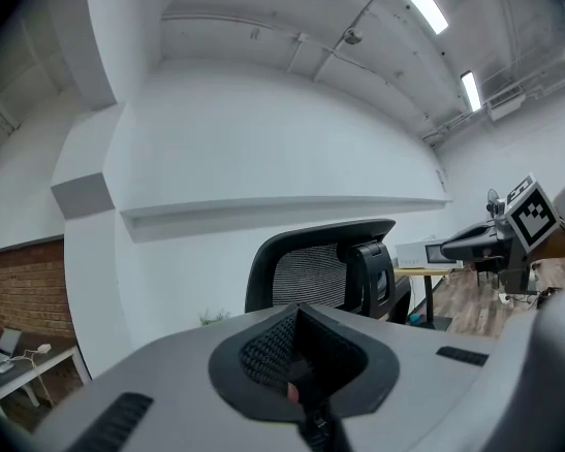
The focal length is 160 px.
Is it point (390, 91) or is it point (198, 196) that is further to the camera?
point (390, 91)

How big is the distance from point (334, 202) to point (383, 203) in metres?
0.761

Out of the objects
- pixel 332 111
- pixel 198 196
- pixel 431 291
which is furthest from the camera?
pixel 332 111

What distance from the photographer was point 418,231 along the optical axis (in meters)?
1.814

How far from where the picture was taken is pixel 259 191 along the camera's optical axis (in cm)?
97.6

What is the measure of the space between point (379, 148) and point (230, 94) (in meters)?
1.779

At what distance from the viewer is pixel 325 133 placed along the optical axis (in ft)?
4.308

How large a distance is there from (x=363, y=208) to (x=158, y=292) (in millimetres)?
1814

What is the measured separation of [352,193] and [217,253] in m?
1.172

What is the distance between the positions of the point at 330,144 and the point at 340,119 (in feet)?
1.696

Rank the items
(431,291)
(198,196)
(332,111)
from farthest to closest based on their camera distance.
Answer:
(332,111) > (431,291) > (198,196)

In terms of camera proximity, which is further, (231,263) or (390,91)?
(390,91)

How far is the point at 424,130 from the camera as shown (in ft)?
7.767

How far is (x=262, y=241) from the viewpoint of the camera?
3.495ft

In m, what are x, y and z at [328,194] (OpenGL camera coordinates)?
(0.361, 0.248, -1.167)

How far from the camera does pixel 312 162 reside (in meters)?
1.173

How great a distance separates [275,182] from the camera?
102.5 cm

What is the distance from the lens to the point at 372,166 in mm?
1476

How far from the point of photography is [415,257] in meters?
1.166

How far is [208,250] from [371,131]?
2.259 metres

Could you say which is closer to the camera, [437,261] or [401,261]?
[437,261]

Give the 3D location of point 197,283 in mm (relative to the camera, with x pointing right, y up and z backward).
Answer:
(-522, -350, -875)

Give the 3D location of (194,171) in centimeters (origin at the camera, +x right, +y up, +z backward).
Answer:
(-53.1, 32.2, -85.3)
